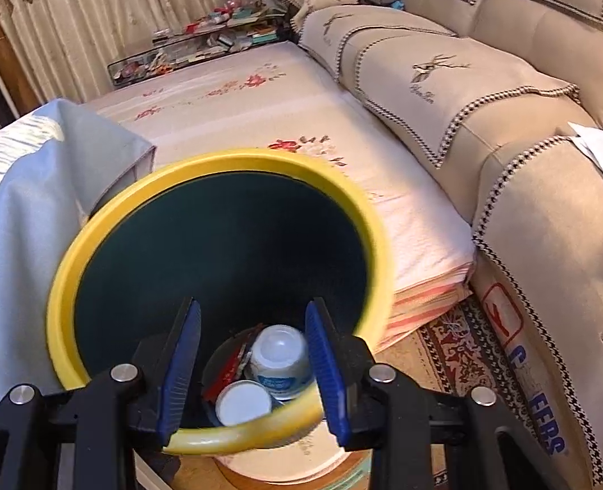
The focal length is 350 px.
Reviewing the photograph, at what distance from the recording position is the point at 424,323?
868 millimetres

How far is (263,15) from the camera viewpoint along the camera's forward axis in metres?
2.010

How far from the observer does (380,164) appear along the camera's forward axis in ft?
3.398

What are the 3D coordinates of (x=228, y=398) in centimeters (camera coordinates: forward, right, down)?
(30.3, -6.5, 14.8)

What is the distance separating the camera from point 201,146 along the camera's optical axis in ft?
4.112

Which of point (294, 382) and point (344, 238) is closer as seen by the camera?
point (344, 238)

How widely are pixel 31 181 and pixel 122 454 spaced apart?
27.9cm

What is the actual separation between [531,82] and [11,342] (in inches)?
44.96

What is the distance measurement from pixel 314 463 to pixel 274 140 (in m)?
1.080

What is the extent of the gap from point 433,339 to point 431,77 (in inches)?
27.69

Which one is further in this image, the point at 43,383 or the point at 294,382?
the point at 294,382

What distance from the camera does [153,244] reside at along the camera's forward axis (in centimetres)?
29.4

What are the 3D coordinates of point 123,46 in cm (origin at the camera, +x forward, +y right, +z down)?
(214.1, -137.3, -158.0)

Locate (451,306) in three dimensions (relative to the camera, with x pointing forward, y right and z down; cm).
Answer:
(84.7, 40.2, 16.4)

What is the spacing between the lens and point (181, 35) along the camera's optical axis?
2040 millimetres

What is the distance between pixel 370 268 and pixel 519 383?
0.830 metres

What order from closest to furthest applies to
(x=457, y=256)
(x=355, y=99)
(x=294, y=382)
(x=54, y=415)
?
(x=54, y=415) → (x=294, y=382) → (x=457, y=256) → (x=355, y=99)

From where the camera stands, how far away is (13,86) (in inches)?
68.38

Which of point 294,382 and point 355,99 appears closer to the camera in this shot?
point 294,382

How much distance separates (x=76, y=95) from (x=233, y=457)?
2.938 meters

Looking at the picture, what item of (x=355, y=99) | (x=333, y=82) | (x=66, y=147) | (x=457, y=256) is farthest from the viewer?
(x=333, y=82)

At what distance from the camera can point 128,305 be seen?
27.8 centimetres

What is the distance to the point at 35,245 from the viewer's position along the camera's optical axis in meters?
0.202
